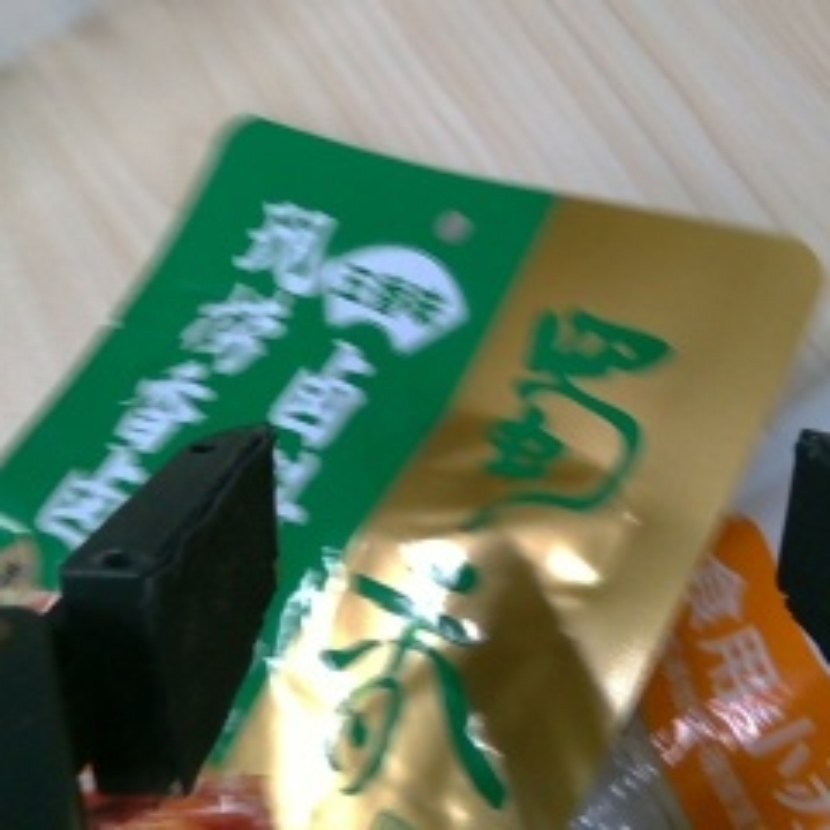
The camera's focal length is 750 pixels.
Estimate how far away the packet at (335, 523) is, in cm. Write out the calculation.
True size: about 13.4 cm
Edge pixels: (220, 770), (493, 184)
Size in the image = sqrt((493 - 220)^2 + (770 - 184)^2) = 646 px
Depth = focal length * true size / size in the image = 750 * 13.4 / 646 = 15.6 cm
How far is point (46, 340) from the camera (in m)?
0.202
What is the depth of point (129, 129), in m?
0.218
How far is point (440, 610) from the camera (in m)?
0.136
